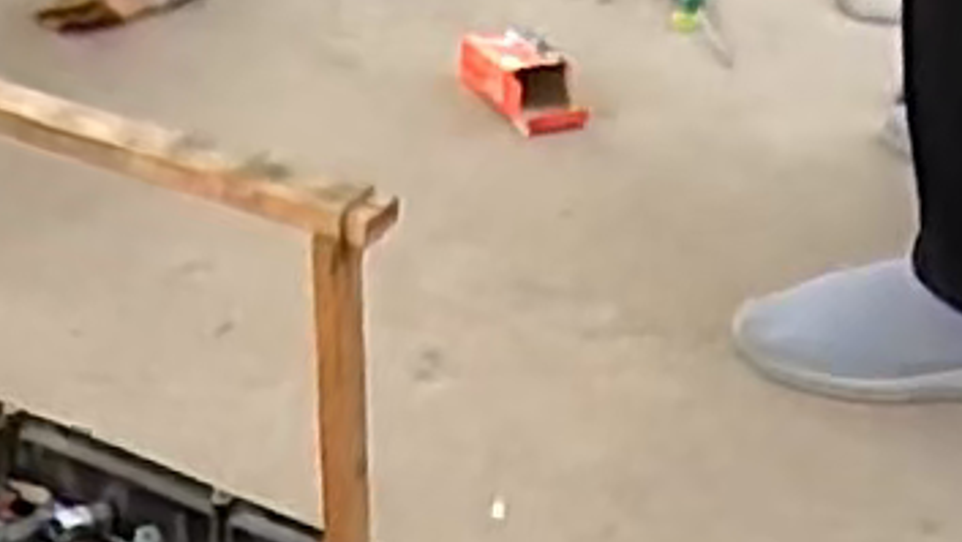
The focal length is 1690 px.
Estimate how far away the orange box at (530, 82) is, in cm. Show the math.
Edges: (469, 33), (583, 127)
Actual size ~ 14.0 cm
Apparent size = sqrt((583 - 469)**2 + (127 - 33)**2) = 148 px
Depth = focal length * actual size / apparent size = 1690 * 14.0 / 148 = 159.9 cm
